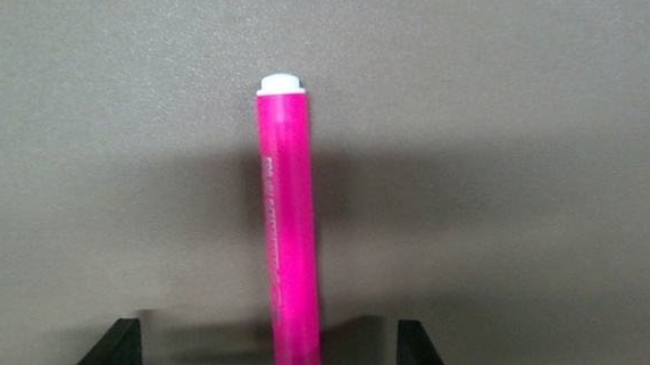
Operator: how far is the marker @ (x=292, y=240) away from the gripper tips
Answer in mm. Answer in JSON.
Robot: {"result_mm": 49}
